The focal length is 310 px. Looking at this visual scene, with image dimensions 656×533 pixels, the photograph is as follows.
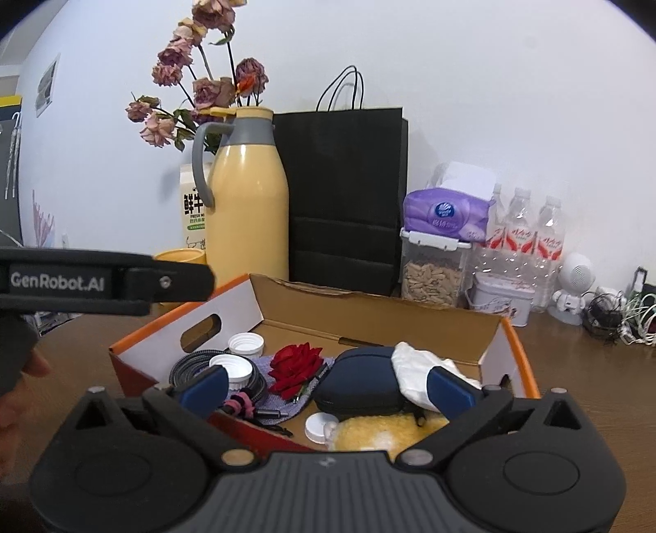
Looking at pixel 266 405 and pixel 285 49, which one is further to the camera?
pixel 285 49

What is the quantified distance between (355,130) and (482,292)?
334mm

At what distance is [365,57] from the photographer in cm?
47.8

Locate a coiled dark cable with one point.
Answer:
[187,365]

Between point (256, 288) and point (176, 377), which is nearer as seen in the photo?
point (176, 377)

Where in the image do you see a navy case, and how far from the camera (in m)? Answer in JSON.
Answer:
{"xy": [361, 379], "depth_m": 0.203}

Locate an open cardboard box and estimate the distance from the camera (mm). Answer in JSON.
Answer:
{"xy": [369, 308], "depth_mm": 354}

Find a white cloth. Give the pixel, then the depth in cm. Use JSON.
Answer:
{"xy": [418, 369], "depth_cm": 20.2}

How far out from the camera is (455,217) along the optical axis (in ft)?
1.349

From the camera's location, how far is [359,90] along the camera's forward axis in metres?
0.511

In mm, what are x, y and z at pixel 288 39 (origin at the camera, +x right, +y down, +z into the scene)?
(-93, -585, 507)

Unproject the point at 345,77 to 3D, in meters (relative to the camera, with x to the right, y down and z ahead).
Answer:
(0.032, -0.444, 0.504)

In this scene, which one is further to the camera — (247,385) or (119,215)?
(119,215)

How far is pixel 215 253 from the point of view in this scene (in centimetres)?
44.4

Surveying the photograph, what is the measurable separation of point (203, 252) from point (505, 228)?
0.532m

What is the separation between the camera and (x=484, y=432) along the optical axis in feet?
0.221

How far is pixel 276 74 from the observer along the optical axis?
549 mm

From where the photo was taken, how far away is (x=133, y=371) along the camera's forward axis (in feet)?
0.618

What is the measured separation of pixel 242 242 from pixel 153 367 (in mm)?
239

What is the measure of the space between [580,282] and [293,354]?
1.743ft

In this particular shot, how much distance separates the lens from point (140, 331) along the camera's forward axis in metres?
0.235
